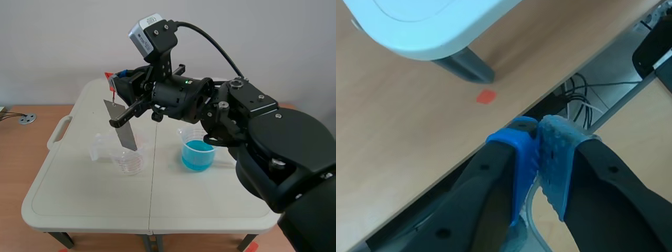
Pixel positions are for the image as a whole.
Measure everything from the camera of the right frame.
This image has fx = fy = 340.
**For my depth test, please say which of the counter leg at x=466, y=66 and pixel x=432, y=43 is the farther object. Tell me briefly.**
Farther: the counter leg at x=466, y=66

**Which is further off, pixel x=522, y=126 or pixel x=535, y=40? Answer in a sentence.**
Pixel x=535, y=40 is more distant.

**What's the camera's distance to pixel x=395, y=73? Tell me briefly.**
50.5 cm or so.

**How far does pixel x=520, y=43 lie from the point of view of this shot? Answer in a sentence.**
The depth is 46.7 cm.

